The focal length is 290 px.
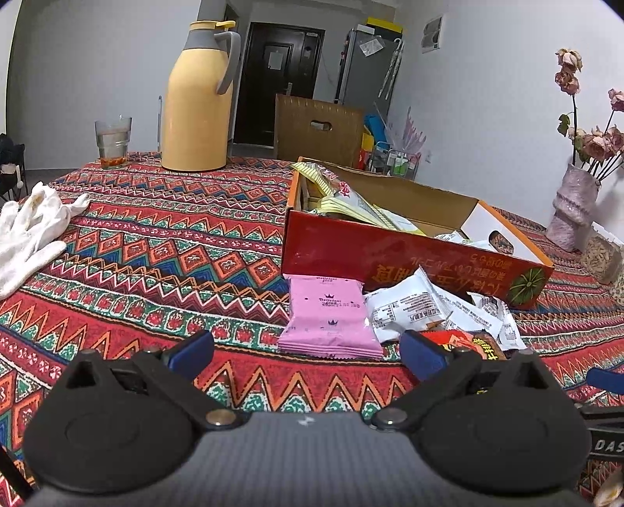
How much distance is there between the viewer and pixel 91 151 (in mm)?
2299

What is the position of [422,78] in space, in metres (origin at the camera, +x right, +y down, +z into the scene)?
(0.928, -1.478, 1.894)

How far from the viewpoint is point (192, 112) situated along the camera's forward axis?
0.456 m

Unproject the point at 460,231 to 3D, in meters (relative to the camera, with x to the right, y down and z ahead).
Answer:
(0.276, -0.053, 0.475)

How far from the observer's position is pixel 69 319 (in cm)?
17.1

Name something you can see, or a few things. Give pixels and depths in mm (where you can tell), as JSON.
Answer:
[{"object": "pink packet", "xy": [329, 317], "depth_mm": 211}, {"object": "yellow thermos", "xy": [201, 98], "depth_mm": 445}, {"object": "glass", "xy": [113, 140]}, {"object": "red-orange packet", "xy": [467, 345]}, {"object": "red cardboard box", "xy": [409, 259], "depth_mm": 255}]

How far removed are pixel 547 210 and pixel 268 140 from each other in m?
4.360

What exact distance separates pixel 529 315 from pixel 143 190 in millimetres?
590

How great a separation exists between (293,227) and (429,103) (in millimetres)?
2115

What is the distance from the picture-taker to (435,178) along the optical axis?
5.606 ft

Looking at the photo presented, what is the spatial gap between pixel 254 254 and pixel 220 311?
92 millimetres

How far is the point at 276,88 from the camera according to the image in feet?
13.223

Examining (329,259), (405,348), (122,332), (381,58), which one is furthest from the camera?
(381,58)

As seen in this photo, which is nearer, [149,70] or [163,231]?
[163,231]

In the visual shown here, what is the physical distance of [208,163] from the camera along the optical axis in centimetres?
52.4

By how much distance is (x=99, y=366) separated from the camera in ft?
0.237

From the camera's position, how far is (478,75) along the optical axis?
46.25 inches

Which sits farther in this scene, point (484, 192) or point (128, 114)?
point (128, 114)
